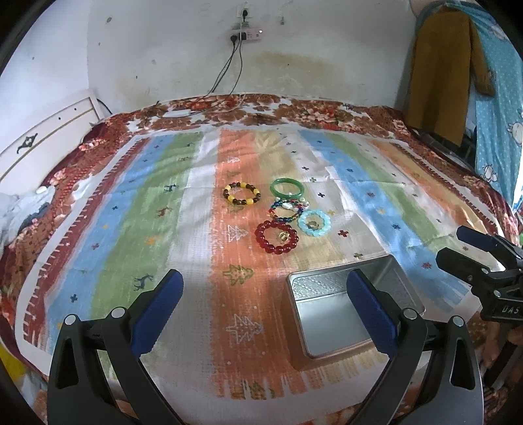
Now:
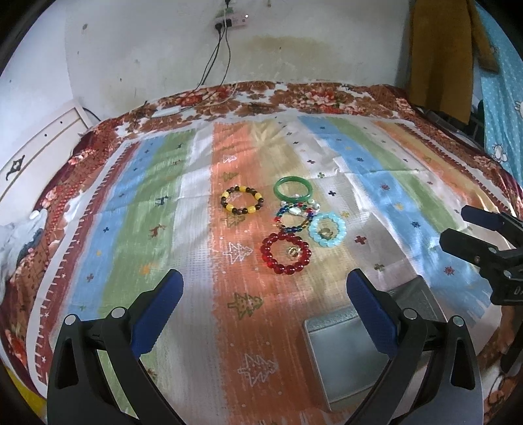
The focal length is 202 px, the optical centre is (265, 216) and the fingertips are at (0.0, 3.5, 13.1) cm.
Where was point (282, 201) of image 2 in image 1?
[277, 197]
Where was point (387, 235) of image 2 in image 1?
[368, 232]
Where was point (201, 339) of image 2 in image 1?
[195, 299]
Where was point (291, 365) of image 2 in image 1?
[275, 328]
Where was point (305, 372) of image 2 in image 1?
[287, 336]
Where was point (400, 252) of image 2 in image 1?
[379, 246]
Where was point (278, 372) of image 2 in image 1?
[263, 334]
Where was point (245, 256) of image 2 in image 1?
[241, 237]
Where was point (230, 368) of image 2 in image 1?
[219, 326]
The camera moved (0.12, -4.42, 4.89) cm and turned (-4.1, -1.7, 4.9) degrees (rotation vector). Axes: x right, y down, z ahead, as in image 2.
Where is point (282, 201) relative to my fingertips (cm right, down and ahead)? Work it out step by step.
Match in image 1: (277, 197)
Lens distortion: small
Corrected for the turn = (277, 197) rotated by (4.1, 1.7, -4.9) degrees = (281, 181)
Parallax in y = 181 - 201 = -20 px
Pixels from centre = 181 - 216 = -35 px
Depth = (focal length * move down - pixels from centre * move ahead) / parallax = (202 * (-4.42) - (-35) * 4.89) / (-20) = (-892.84 - (-171.15)) / (-20) = -721.69 / (-20) = 36.1 cm
Right of the camera ~ 3.2 cm
Down from the camera ~ -2.5 cm
Offset = (right, down, depth) - fingertips = (3.2, -2.5, 36.1) - (0.0, 3.5, 13.1) = (3.2, -6.0, 23.0) cm
Between the fingers? no
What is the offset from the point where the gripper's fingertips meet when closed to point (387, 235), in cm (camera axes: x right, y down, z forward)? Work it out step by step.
Match in image 1: (368, 232)
Lens distortion: too large to triangulate
Depth by eye ~ 28.8 cm
Right of the camera ~ 20.2 cm
Down from the camera ~ 3.3 cm
Offset = (right, down, depth) - fingertips = (20.2, 3.3, 28.8) - (0.0, 3.5, 13.1) = (20.2, -0.2, 15.7) cm
Between the fingers? no
